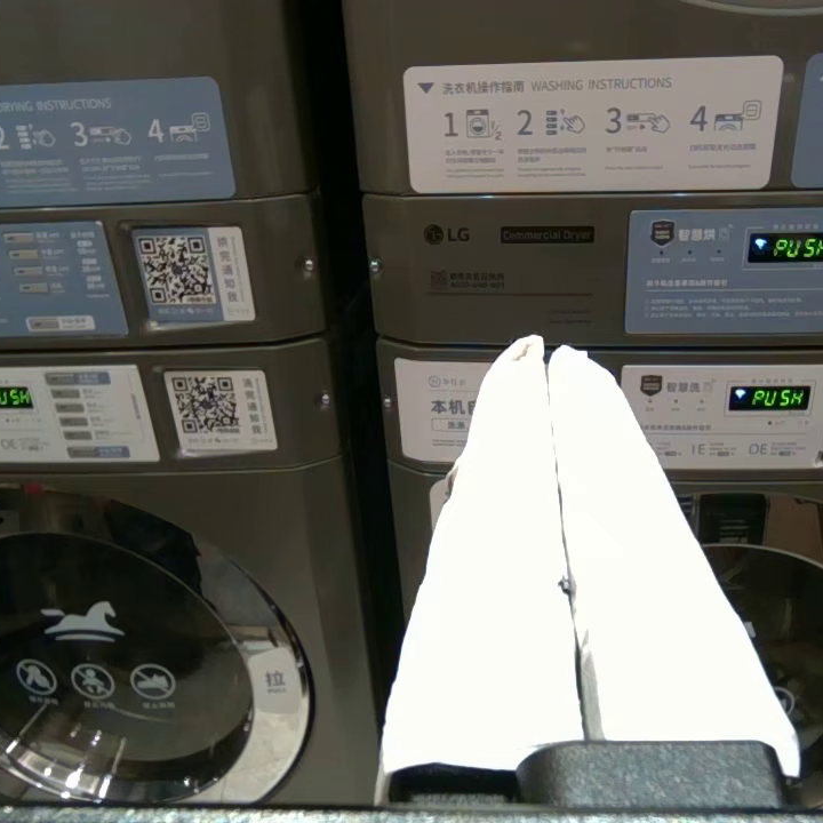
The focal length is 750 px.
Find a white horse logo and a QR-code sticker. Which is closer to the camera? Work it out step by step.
White horse logo: pixel (82, 626), depth: about 87.9 cm
QR-code sticker: pixel (220, 398), depth: about 72.1 cm
Compare the depths: 72.1 < 87.9
Answer: QR-code sticker
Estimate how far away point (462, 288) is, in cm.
65.0
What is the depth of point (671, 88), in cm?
56.1
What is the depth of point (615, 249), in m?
0.618
